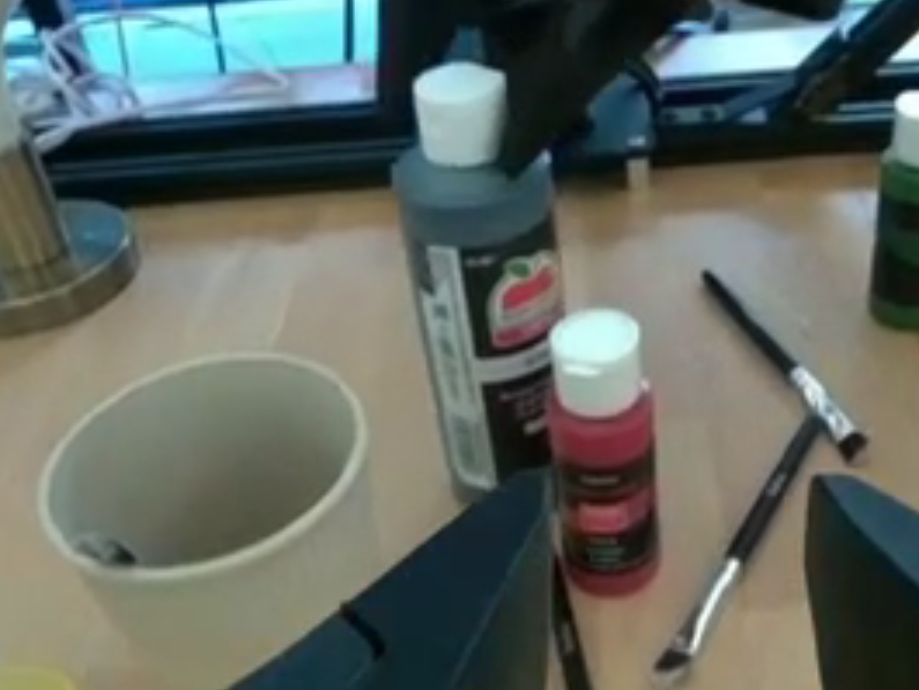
[request] Can you estimate how wide the red-labelled bottle seen at [605, 400] actually is? (Unit: cm)
[reply] roughly 3 cm
[request] How far from the camera would you say the cup seen at [202, 490] is? (Unit: cm)
[reply] The depth is 33 cm.
[request] How far into the scene is the red-labelled bottle seen at [605, 400], counting from the camera? (Unit: cm)
[reply] Depth: 33 cm.
